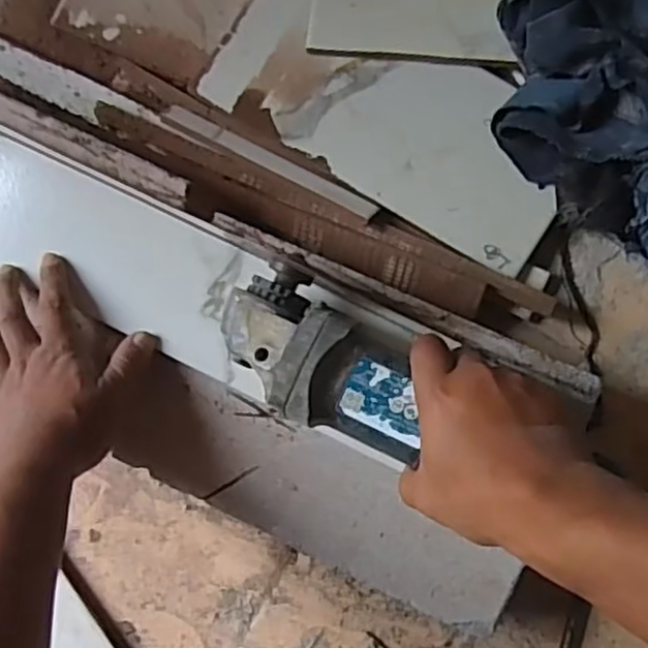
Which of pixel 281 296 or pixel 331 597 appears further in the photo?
pixel 331 597

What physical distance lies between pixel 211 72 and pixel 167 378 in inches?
9.82

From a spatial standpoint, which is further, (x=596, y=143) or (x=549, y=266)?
(x=549, y=266)

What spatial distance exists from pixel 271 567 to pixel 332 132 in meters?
0.35

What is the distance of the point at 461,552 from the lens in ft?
1.62

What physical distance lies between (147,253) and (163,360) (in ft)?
0.25

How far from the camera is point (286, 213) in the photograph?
56.5cm

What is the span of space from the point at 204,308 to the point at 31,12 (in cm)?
31.7

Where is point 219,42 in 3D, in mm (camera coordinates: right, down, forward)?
(-83, -224, 591)

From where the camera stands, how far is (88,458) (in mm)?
460

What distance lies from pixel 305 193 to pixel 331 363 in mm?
182

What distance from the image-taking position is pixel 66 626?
594mm

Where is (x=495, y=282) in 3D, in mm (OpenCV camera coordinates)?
(127, -30, 532)

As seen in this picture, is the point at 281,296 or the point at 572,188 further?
the point at 572,188

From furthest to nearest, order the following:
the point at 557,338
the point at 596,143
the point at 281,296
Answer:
the point at 557,338 > the point at 596,143 > the point at 281,296

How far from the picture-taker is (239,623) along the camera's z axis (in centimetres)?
58.6

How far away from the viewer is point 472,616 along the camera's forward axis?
0.49 metres

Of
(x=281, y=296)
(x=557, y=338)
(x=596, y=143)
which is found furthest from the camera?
(x=557, y=338)

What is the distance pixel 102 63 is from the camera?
2.029 feet

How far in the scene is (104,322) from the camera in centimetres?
53.7

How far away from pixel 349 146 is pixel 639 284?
0.25 m

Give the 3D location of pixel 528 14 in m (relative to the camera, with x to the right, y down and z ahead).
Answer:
(0.142, -0.213, 0.504)

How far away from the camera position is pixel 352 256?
0.56 metres
